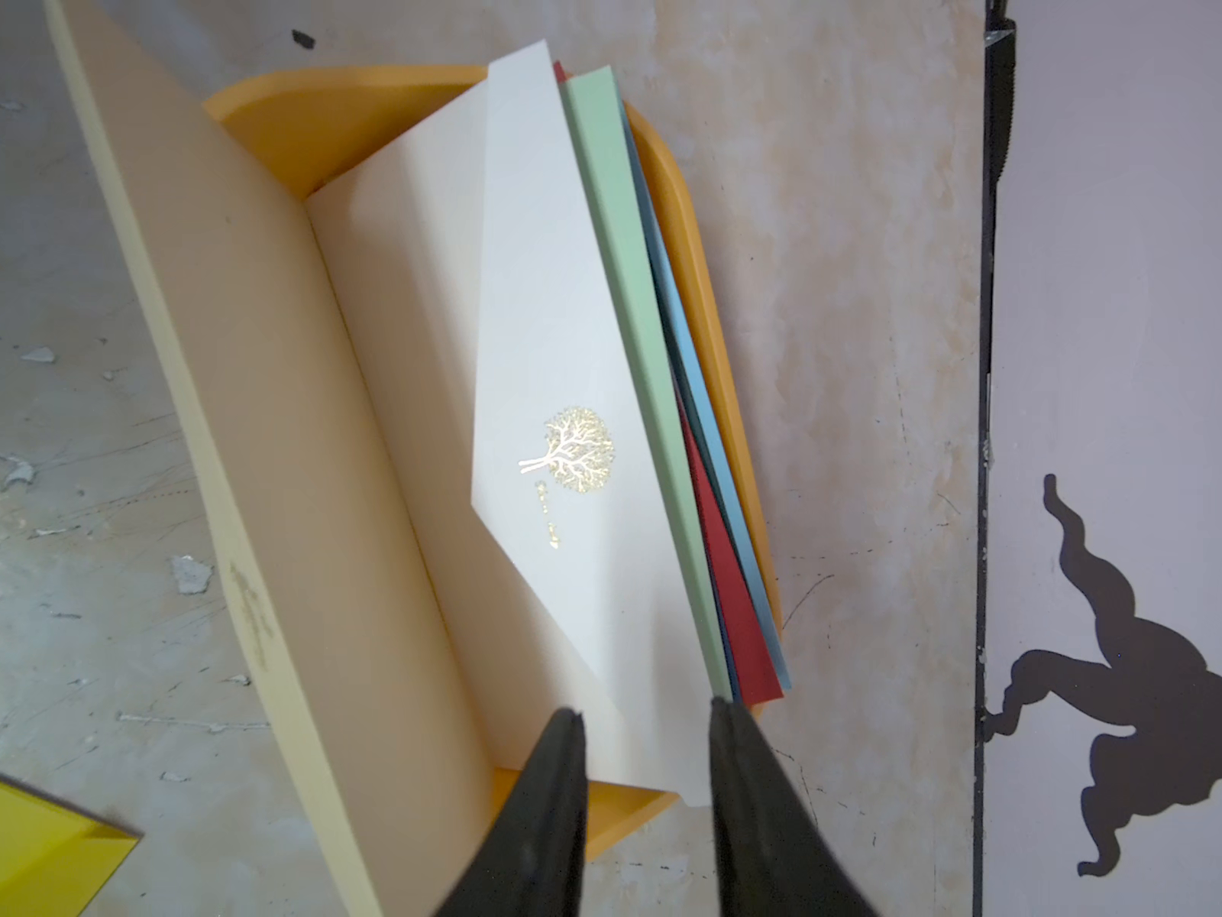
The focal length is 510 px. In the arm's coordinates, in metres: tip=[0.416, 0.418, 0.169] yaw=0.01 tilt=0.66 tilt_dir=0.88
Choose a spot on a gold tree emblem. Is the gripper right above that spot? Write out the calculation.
Gold tree emblem: pixel (581, 447)
Where the gripper would land: (530, 603)
Error right in the picture ≈ 0.006 m
Error up in the picture ≈ 0.050 m
Picture right, in the arm's axes = (cos(yaw), sin(yaw)) = (cos(0.01), sin(0.01)) = (1.000, 0.010)
Picture up, in the arm's axes = (-sin(yaw), cos(yaw)) = (-0.010, 1.000)
Move = error right × picture right + error up × picture up = 0.006 × (1.000, 0.010) + 0.050 × (-0.010, 1.000) = (0.005, 0.050) m
Goal = tip + move = (0.416, 0.418) + (0.005, 0.050) = (0.421, 0.468) m
Distance to move = √(0.005² + 0.050²) = 0.050 m
Lined up (within 0.02 m)? 0.050 ≥ 0.02, so no
